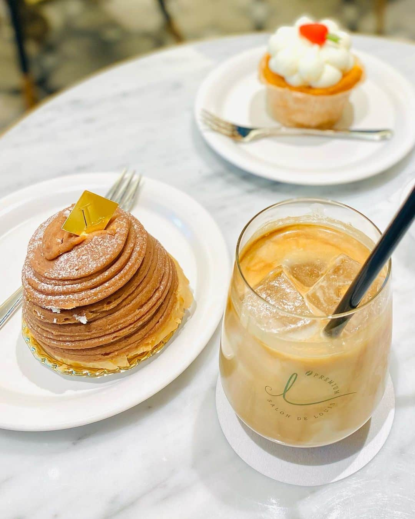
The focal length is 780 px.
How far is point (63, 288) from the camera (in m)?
0.414
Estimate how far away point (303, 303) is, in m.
0.345
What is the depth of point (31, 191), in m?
0.530
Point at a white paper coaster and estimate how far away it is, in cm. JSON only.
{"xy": [308, 457], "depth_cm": 39.2}
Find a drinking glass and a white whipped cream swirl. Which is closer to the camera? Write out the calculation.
Drinking glass: pixel (306, 356), depth ≈ 32.8 cm
White whipped cream swirl: pixel (309, 55), depth ≈ 57.2 cm
Compare the depths: 32.8 < 57.2
Answer: drinking glass
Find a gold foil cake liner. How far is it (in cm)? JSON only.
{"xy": [124, 359], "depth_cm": 43.0}
